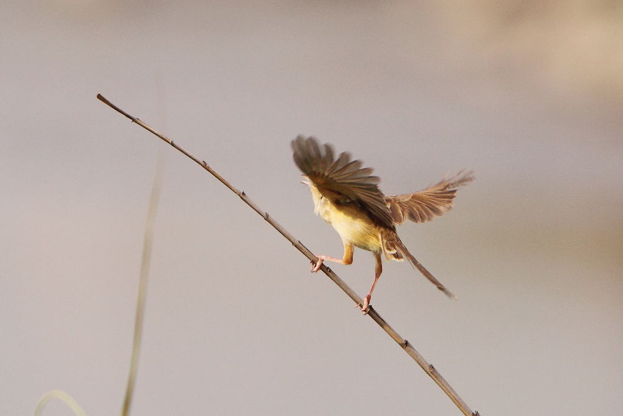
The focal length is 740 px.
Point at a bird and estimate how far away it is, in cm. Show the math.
Location: (368, 206)
Endpoints: (294, 163), (455, 296)
Size in the image = √((455 - 294)² + (296 - 163)²) = 209 px
Real size ≈ 9.3 cm
Depth = focal length × real size / size in the image = 740 × 9.3 / 209 = 32.9 cm
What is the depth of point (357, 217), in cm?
33.0
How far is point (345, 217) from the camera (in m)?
0.333
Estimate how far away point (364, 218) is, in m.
0.327
